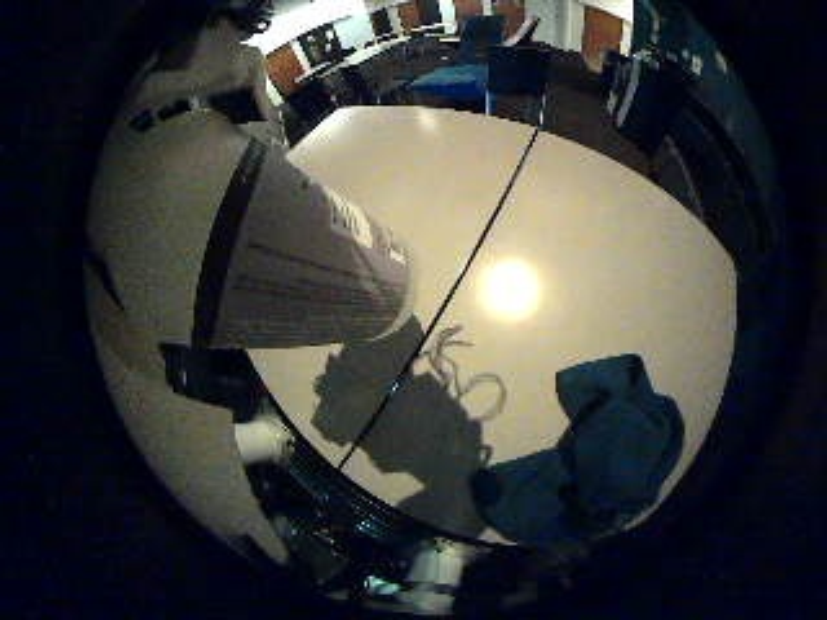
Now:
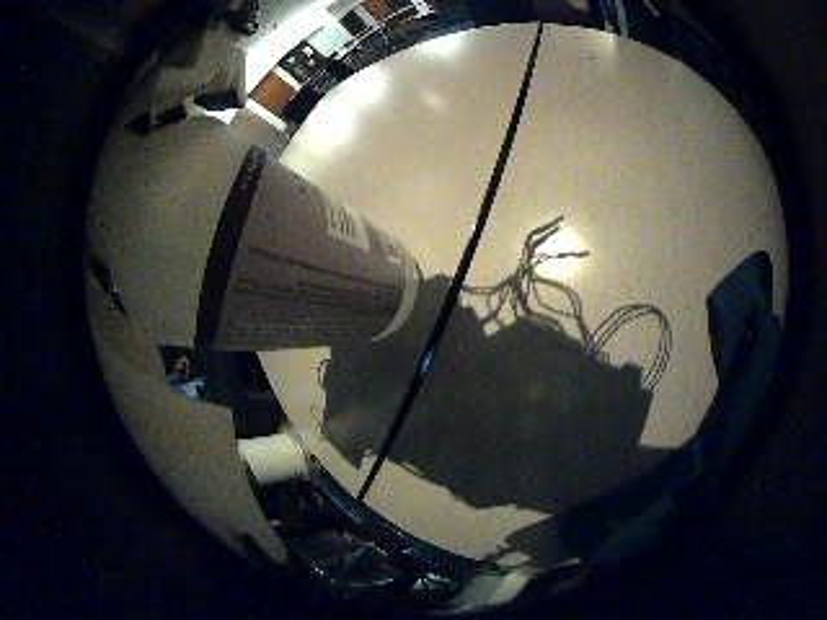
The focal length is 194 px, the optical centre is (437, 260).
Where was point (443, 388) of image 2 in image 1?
[405, 395]
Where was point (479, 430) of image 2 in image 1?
[420, 418]
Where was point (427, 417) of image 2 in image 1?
[394, 409]
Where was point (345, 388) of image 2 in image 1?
[343, 392]
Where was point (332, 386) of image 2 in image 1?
[332, 389]
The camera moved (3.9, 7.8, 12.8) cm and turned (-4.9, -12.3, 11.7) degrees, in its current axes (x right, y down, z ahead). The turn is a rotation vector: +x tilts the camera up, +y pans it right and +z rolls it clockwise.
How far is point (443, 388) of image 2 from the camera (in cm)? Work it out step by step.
In image 1: (405, 395)
Lens distortion: too large to triangulate
Depth by eye ≈ 11.7 cm
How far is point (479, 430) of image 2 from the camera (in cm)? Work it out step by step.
In image 1: (420, 418)
Lens distortion: too large to triangulate
Depth by eye ≈ 9.9 cm
